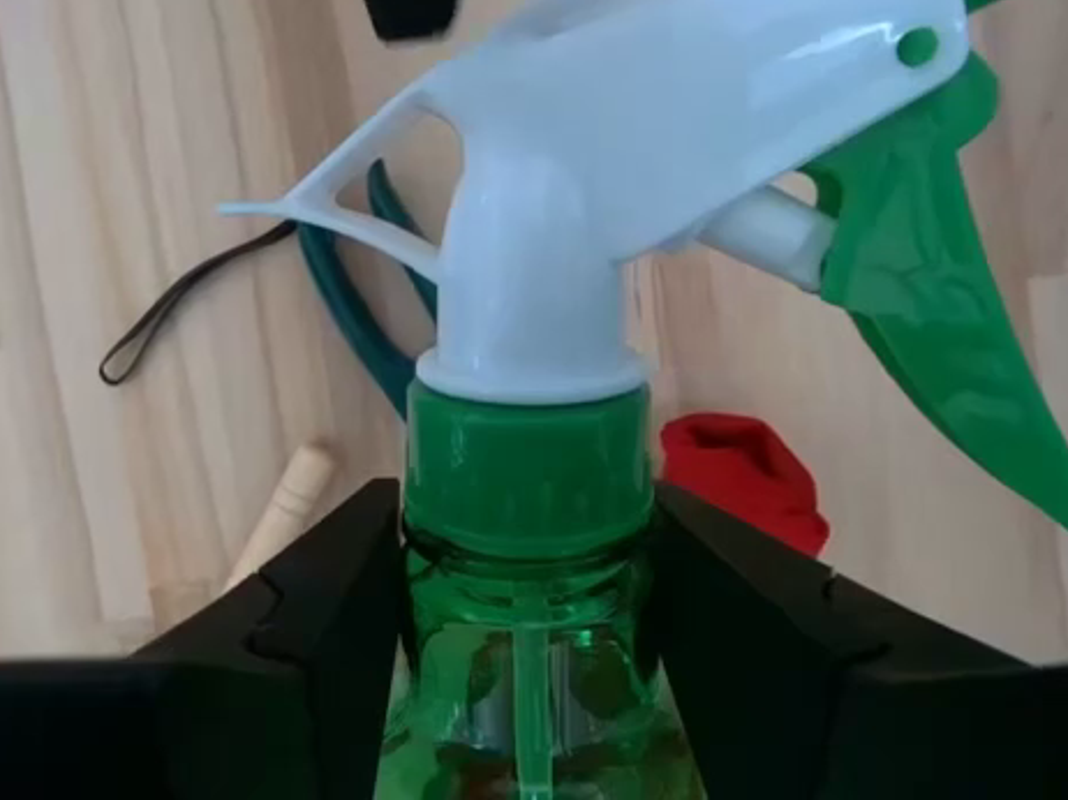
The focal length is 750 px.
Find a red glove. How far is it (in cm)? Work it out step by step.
Pixel: (731, 463)
Endpoints: (665, 425), (814, 504)
Size in pixels = √((814 − 665)² + (504 − 425)²) = 169 px
True size ≈ 5.5 cm
Depth = focal length × true size ÷ size in pixels = 750 × 5.5 ÷ 169 = 24.4 cm
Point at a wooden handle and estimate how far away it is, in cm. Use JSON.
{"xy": [290, 509], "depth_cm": 29.8}
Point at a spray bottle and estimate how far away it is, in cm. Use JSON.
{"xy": [678, 82], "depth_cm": 7.3}
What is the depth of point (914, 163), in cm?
7.6
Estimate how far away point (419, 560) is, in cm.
9.3
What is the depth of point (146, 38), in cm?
30.5
